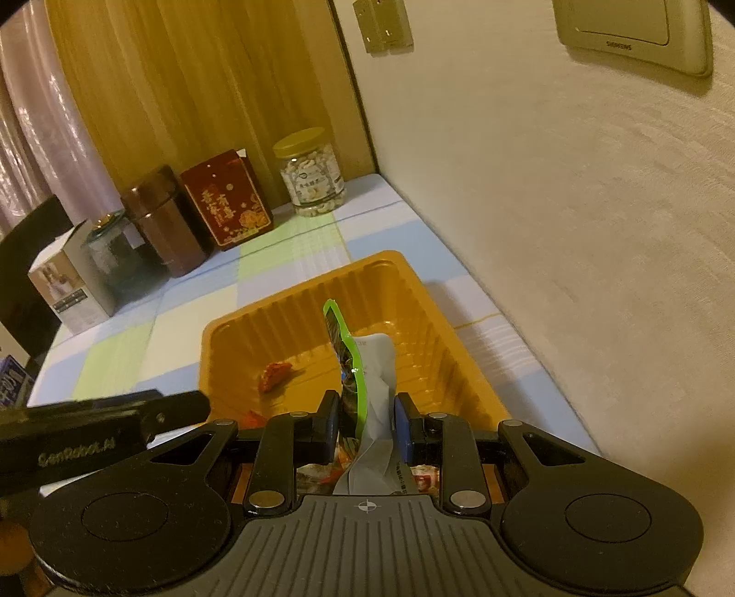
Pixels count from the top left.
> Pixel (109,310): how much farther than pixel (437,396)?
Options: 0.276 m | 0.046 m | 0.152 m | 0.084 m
0.276 m
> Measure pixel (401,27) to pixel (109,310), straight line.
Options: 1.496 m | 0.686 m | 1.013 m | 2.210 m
0.686 m
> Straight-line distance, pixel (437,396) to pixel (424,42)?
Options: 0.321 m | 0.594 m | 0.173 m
0.321 m
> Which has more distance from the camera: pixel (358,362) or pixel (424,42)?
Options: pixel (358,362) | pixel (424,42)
pixel (424,42)
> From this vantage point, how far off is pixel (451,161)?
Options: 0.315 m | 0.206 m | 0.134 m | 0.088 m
0.315 m
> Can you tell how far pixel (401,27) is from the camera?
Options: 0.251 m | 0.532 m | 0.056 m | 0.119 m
0.251 m
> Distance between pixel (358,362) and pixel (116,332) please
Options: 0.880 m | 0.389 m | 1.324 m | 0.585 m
0.585 m
